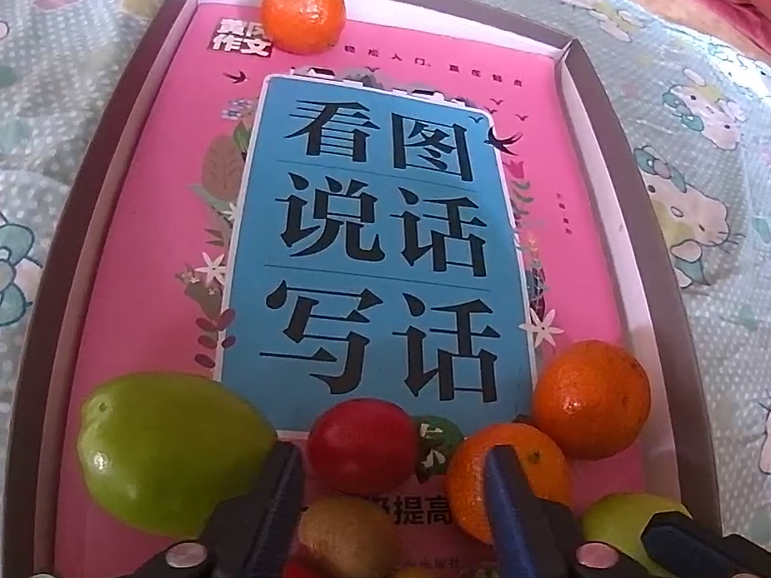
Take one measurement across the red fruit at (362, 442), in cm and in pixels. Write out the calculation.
Actual span ≈ 2.7 cm
Endpoints: (362, 398), (362, 495)
Span in pixels = 495 − 398 = 97 px
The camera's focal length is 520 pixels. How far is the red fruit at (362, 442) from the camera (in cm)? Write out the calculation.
Distance = focal length × actual span ÷ span in pixels = 520 × 2.7 ÷ 97 = 14.5 cm
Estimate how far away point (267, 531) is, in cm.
8.3
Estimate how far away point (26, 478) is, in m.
0.11
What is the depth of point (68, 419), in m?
0.13
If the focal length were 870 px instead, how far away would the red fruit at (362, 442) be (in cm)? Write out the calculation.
Distance = focal length × actual span ÷ span in pixels = 870 × 2.7 ÷ 97 = 24.2 cm
